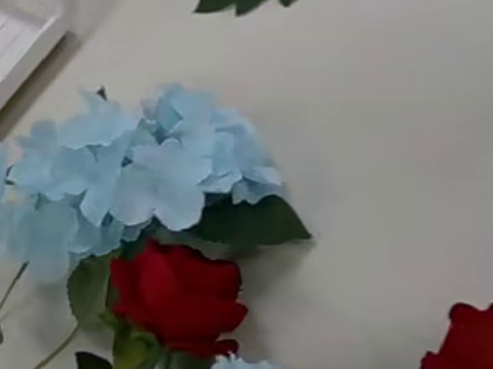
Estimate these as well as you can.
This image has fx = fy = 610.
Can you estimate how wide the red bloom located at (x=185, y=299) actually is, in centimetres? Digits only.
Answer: 9
